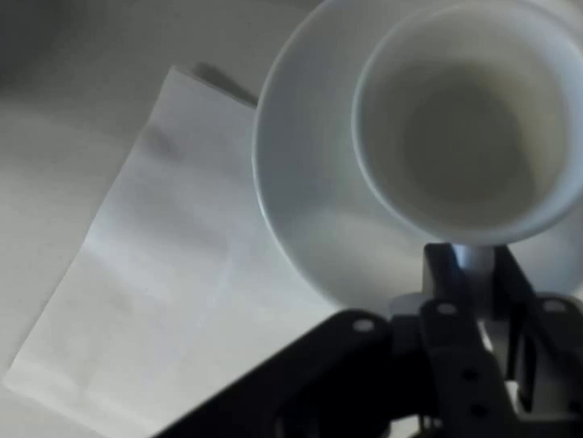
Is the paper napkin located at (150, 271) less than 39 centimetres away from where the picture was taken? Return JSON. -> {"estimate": true}
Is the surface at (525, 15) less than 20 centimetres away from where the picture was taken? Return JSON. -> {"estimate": true}
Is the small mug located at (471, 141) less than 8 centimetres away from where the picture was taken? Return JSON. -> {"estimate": false}
